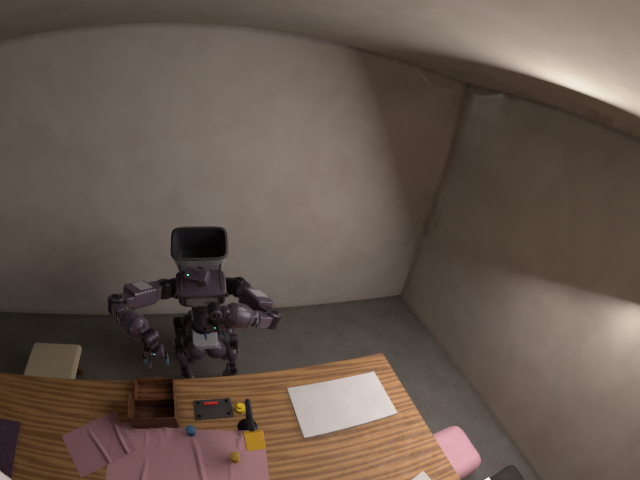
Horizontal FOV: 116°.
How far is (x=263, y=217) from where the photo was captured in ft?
9.198

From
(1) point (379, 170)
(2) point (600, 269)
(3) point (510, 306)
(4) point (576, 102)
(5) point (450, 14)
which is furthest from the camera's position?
(1) point (379, 170)

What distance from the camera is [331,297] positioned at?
3611mm

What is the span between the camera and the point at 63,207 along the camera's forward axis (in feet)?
6.802

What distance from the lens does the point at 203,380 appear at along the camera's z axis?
1.670m

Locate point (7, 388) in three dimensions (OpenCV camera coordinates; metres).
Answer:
(-1.919, 0.912, 1.096)

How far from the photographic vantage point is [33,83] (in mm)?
1491

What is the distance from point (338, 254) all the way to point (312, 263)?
0.291 meters

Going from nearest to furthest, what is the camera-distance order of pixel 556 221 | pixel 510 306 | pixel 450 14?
pixel 450 14 → pixel 556 221 → pixel 510 306

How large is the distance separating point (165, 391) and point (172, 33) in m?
2.377

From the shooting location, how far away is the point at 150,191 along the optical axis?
2322mm

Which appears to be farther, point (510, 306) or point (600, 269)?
point (510, 306)

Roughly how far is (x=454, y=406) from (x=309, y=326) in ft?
5.590

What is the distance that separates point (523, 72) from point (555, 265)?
151.3 centimetres

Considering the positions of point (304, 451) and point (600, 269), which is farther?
point (600, 269)

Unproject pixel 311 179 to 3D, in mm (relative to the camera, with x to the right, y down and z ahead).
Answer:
(-75, -536, 2766)

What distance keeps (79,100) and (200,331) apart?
2.003 metres

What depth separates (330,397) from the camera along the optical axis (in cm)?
172.6

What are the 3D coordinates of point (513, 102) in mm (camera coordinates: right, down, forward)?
(1711, -1216, 2249)

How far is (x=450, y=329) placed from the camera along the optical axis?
3122mm

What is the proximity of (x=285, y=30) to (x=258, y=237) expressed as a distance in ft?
5.916

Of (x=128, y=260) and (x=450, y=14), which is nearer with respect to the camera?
(x=450, y=14)

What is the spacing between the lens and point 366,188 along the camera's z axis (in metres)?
3.003
